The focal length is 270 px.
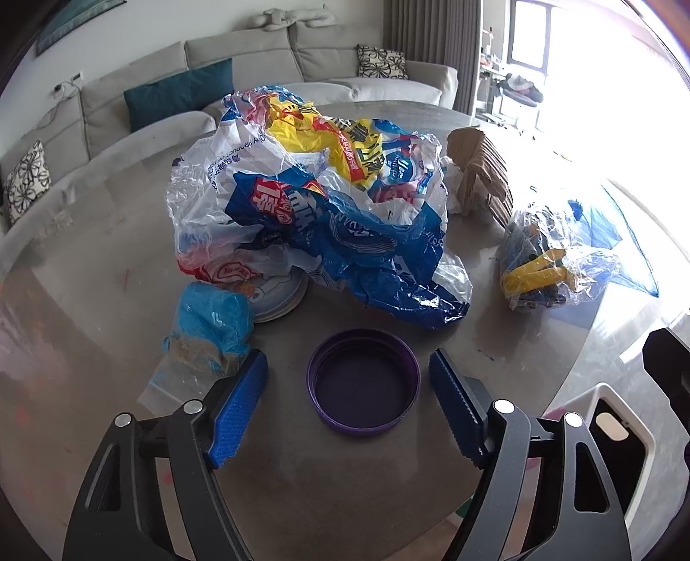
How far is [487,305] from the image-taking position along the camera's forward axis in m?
0.154

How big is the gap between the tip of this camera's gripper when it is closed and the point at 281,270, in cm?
5.7

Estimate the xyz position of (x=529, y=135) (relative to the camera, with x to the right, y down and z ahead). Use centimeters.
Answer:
(228.6, -190.4, 228.9)

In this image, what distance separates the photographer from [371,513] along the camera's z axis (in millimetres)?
81

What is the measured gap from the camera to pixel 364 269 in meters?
0.116

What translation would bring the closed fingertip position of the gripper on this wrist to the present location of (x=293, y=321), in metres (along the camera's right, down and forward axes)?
(-0.029, -0.016, 0.017)

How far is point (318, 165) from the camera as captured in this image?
0.358ft

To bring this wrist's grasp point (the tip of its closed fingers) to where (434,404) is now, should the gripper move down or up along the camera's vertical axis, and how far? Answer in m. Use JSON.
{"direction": "down", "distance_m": 0.021}

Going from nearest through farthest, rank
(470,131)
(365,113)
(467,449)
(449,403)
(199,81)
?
1. (467,449)
2. (449,403)
3. (470,131)
4. (365,113)
5. (199,81)

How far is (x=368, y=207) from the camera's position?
0.113 metres

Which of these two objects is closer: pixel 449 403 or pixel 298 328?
pixel 449 403

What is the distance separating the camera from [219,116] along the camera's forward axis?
0.884m

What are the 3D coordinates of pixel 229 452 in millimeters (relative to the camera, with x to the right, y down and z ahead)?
(-37, 52, 68)

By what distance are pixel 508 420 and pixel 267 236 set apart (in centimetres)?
12.0

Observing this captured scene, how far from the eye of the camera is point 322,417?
10.6 centimetres

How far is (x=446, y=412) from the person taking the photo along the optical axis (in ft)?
0.303

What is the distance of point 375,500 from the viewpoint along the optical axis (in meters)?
0.086

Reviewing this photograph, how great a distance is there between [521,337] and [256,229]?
16.1 cm

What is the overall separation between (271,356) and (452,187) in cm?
19.0

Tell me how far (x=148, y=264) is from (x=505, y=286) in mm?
260

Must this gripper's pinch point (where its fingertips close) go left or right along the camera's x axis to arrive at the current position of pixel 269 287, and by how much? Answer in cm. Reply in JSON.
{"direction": "left", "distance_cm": 4.1}

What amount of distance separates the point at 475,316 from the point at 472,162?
4.72 inches

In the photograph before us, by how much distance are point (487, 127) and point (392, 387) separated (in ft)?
2.295

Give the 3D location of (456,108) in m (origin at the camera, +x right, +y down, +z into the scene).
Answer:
(0.880, -1.422, 1.614)

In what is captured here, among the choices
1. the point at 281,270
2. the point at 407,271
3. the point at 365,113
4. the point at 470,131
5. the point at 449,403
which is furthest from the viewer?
the point at 365,113

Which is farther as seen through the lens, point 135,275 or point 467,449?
point 135,275

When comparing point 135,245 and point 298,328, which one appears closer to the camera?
point 298,328
